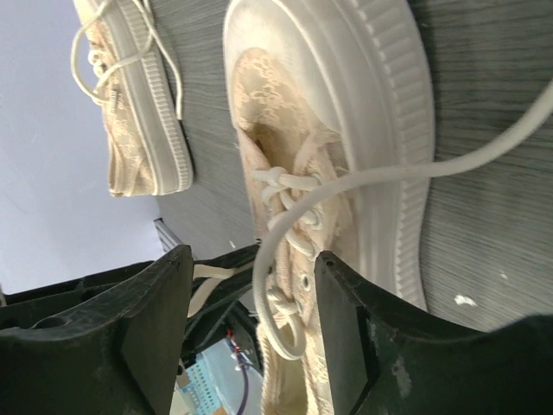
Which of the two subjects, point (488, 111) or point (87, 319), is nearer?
point (87, 319)

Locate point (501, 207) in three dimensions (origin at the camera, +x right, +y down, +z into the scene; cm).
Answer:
(8.4, 0.0, 14.3)

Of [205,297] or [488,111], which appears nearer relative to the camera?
[488,111]

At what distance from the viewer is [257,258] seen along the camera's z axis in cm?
17.2

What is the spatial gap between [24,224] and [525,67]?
73.9cm

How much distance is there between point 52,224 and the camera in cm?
66.3

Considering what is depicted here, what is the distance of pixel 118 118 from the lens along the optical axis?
379 mm

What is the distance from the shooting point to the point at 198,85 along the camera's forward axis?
12.89 inches

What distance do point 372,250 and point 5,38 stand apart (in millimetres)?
654

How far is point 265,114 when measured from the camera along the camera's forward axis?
18.1 centimetres

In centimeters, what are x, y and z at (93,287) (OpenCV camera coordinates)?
(-8.9, 3.9, 17.6)

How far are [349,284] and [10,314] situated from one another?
14.4cm

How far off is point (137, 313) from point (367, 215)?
9.6 centimetres

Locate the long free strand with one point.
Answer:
(427, 169)

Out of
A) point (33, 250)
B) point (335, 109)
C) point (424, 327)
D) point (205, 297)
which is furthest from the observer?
point (33, 250)

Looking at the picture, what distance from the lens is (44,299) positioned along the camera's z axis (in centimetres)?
15.9

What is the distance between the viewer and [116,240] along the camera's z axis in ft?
2.440

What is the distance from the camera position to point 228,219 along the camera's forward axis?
1.299 ft
